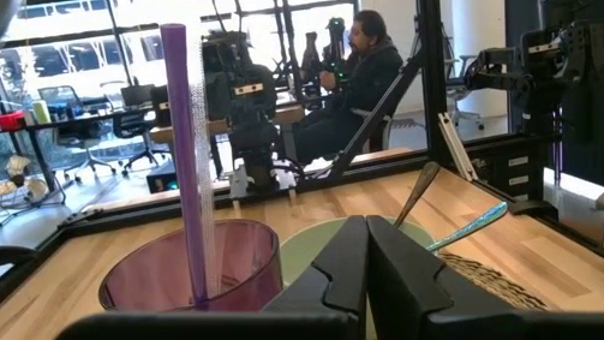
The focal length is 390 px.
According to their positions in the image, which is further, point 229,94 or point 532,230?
point 229,94

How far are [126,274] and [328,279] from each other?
0.615 ft

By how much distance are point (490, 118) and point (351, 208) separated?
3.289 metres

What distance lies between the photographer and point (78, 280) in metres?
0.581

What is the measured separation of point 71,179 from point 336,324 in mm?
5024

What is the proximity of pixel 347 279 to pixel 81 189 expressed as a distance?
4.792m

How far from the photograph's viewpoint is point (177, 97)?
0.129 m

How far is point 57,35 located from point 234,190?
4529mm

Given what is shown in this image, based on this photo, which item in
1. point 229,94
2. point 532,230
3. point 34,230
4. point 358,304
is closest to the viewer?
point 358,304

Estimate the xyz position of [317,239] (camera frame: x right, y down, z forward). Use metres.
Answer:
(0.018, 0.075, 0.418)

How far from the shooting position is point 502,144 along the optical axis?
78.6 cm

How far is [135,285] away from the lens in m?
0.223

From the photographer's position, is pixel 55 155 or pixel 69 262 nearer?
pixel 69 262

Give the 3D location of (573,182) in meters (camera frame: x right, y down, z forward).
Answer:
(1.808, 0.080, 2.440)

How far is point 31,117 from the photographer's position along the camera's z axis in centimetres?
417.3

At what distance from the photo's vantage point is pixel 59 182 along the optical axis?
440.2 centimetres

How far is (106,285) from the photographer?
0.691ft

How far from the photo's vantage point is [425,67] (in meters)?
0.731

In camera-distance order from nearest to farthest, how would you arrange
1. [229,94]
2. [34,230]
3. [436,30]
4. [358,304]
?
1. [358,304]
2. [229,94]
3. [436,30]
4. [34,230]

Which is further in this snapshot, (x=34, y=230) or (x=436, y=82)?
(x=34, y=230)

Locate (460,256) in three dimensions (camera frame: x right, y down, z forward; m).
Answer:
(0.192, 0.105, 0.456)

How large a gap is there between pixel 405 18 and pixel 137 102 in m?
2.927

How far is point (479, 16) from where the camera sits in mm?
3332
